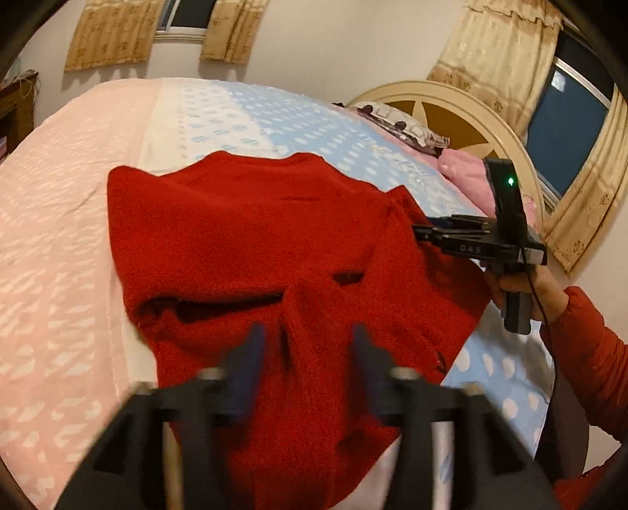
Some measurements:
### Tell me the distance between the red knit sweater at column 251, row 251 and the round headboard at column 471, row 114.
Roughly 1.648 meters.

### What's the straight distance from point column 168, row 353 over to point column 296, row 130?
Straight line: 0.547 meters.

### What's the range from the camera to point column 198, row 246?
0.138 meters from the camera.

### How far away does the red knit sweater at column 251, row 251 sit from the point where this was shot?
Close to 0.160 meters.

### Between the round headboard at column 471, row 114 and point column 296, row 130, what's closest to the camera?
Looks like point column 296, row 130.

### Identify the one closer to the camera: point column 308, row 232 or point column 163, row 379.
Point column 163, row 379, I think.

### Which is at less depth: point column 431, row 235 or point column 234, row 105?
Point column 431, row 235, I think.

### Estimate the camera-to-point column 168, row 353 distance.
0.107 meters or so.

